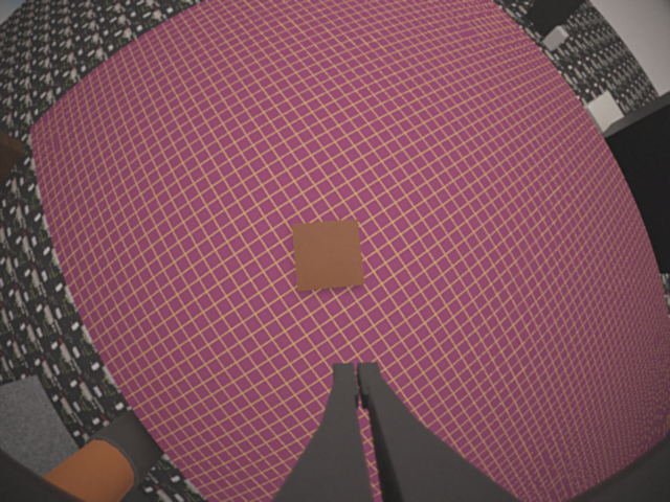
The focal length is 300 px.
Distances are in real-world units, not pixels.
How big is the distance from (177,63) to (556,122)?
583 mm

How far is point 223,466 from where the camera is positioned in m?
0.28

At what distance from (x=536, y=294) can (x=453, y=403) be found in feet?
0.58

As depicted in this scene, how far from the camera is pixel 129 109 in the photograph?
1.033 feet

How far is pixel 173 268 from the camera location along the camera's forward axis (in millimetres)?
301

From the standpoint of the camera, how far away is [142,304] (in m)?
0.29

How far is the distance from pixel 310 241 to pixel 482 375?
26.0cm

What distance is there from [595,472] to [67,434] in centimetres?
218.8

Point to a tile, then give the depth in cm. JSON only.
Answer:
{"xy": [328, 254], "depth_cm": 31.3}

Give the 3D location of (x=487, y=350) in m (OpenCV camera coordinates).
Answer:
(0.184, 0.120, 0.322)

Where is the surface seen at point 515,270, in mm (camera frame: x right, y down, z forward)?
(227, 24, 336)

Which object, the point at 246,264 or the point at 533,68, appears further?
the point at 533,68

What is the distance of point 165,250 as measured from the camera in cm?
30.3

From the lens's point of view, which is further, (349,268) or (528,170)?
(528,170)

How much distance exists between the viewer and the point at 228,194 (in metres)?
0.32

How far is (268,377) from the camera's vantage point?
0.30 metres

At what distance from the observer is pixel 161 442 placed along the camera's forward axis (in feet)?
0.91

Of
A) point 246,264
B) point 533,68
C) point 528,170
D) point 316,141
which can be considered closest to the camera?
point 246,264
